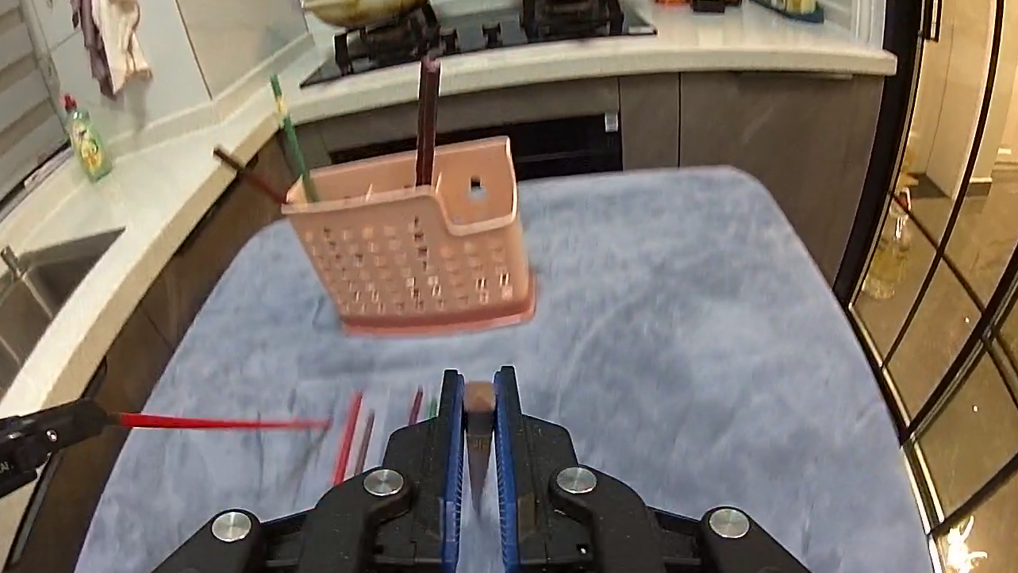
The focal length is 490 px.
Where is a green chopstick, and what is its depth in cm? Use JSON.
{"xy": [299, 155], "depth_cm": 41.1}
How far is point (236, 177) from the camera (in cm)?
79.6
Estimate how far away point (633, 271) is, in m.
0.45
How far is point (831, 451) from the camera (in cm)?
26.5
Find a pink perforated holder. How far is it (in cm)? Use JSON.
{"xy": [405, 259], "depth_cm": 39.1}
